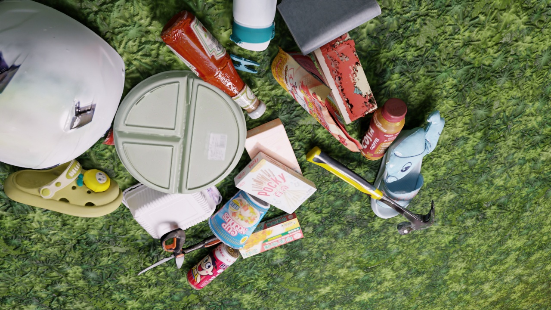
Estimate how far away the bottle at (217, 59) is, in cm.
63.4
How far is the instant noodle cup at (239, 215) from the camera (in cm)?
83.5
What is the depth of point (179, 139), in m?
0.674
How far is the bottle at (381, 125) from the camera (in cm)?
75.1
